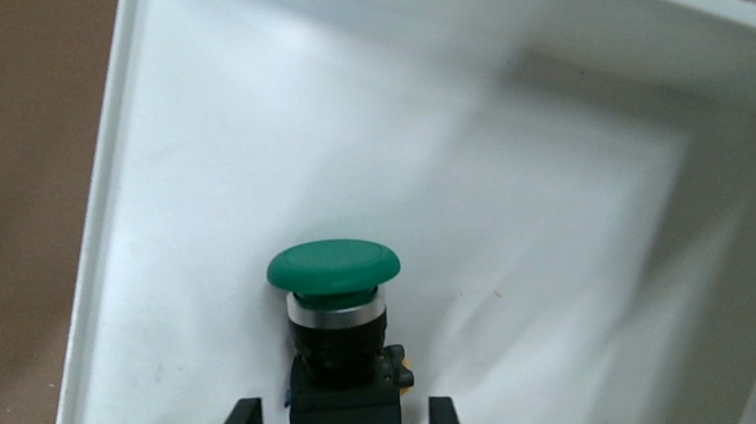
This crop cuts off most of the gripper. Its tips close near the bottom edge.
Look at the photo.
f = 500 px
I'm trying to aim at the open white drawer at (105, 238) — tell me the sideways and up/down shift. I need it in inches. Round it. 4 inches left / 2 inches up
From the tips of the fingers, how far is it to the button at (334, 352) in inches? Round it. around 1 inch
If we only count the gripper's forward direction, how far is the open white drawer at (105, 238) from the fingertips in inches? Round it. around 2 inches
